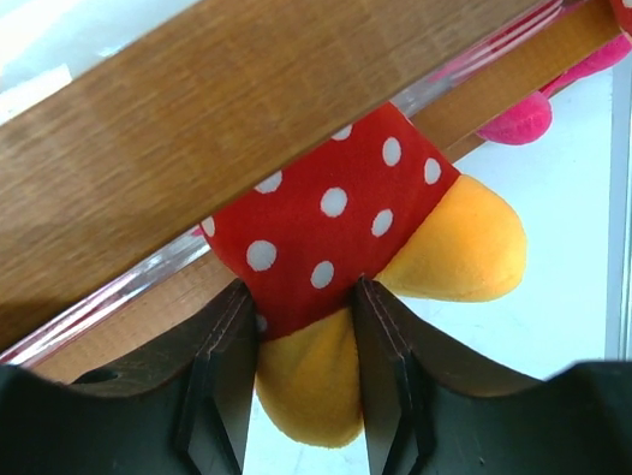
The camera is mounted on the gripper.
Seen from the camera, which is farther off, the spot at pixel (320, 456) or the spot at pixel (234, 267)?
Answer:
The spot at pixel (320, 456).
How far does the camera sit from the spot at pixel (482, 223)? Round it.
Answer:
13 cm.
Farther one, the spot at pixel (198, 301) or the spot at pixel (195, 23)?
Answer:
The spot at pixel (198, 301).
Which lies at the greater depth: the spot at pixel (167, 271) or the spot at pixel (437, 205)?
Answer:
The spot at pixel (167, 271).
